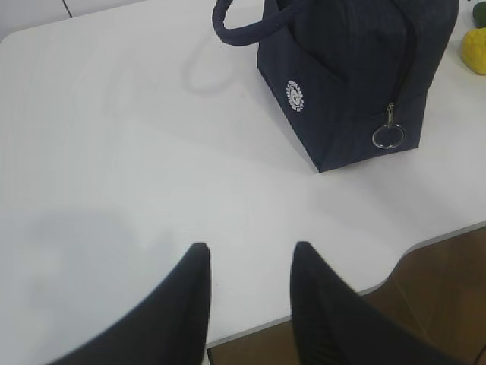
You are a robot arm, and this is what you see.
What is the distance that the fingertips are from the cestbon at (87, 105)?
I can't find the cestbon in this picture.
